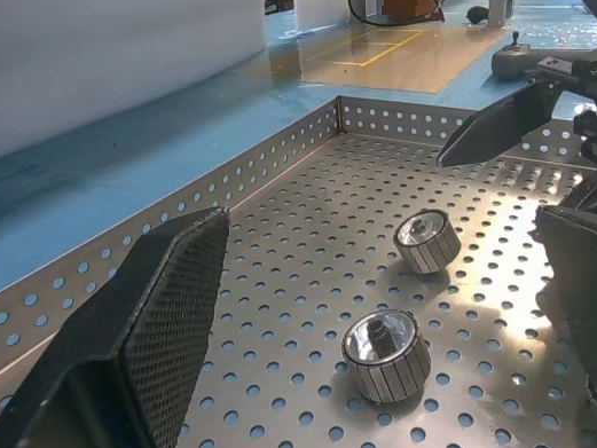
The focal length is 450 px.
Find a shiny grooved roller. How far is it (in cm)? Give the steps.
Location: (385, 351)
Edge pixels: (368, 314), (407, 396)
Apparent span = √((407 - 368)² + (396 - 314)²) = 91 px
Physical span ≈ 3.8 cm
Distance = focal length · physical span / apparent span = 450 · 3.8 / 91 = 18.8 cm
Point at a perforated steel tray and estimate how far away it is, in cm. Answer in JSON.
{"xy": [319, 196], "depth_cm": 35.7}
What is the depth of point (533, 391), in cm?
18.9
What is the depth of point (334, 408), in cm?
19.2
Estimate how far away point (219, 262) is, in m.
0.09
